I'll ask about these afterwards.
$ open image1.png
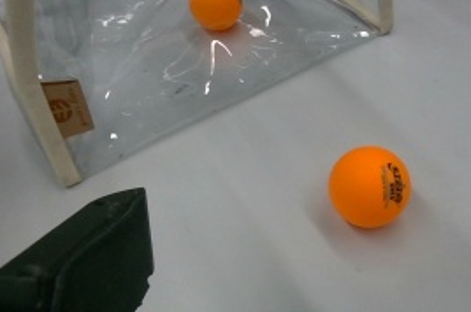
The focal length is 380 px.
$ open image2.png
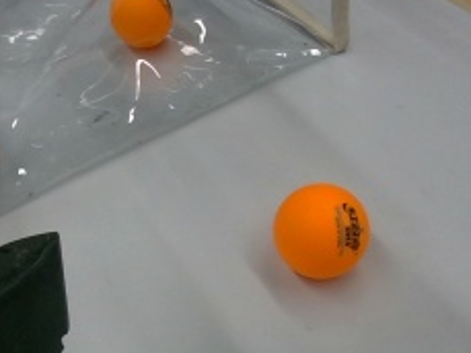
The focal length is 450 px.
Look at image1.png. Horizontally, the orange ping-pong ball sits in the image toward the right.
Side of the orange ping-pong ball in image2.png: right.
